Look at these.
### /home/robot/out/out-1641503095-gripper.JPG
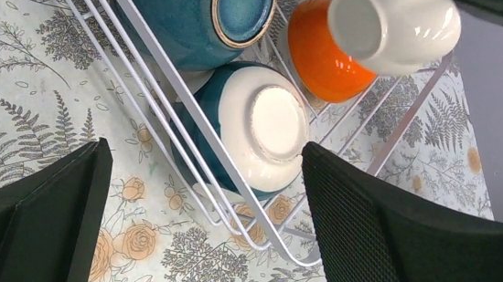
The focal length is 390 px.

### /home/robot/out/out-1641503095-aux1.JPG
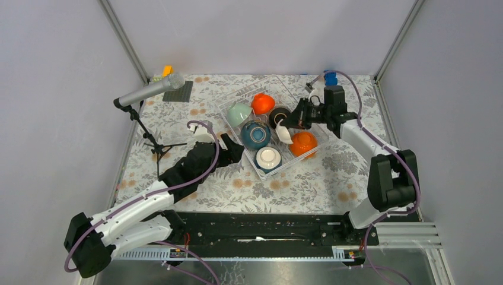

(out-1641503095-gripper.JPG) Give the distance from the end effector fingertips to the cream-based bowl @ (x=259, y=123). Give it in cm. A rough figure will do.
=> 13 centimetres, roughly.
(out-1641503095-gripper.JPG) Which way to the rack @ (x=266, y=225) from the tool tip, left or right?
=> Easy: right.
